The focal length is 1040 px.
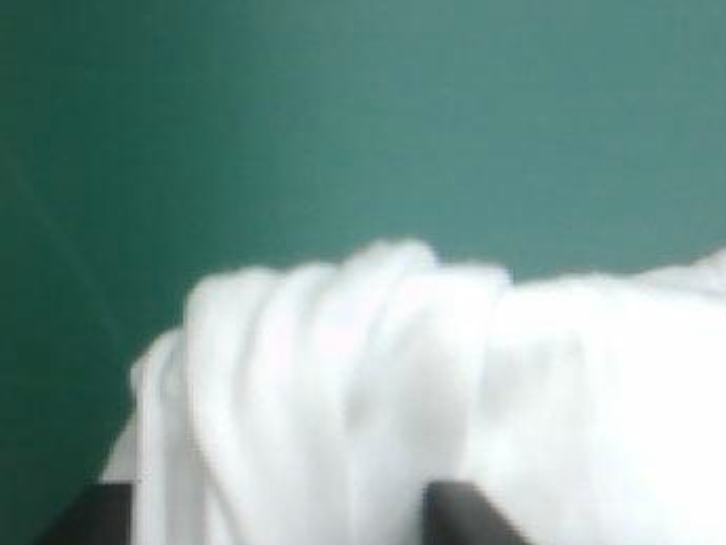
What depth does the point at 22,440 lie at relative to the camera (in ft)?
0.631

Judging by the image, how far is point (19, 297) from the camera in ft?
0.650

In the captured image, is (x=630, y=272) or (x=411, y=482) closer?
(x=411, y=482)

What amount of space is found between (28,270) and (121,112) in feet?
0.120

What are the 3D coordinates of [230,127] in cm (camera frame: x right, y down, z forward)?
(-2.6, -2.9, 20.5)

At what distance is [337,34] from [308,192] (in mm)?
33

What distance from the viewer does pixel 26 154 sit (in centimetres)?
20.4

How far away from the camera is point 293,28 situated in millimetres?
210

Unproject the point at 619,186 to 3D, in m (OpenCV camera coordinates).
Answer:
(0.048, -0.016, 0.202)

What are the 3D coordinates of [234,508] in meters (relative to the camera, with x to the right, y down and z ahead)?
(-0.014, 0.027, 0.116)

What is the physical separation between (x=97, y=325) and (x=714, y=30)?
0.433 feet

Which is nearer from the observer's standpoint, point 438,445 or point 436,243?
point 438,445

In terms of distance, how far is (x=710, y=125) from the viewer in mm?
205

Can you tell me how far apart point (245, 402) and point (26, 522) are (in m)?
0.089

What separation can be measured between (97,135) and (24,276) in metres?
0.032

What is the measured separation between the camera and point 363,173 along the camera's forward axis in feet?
0.666

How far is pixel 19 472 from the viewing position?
19.1cm

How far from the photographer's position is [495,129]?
20.5 cm

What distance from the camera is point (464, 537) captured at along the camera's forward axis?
0.333ft

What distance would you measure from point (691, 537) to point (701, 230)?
0.080 m

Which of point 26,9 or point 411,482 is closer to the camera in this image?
point 411,482
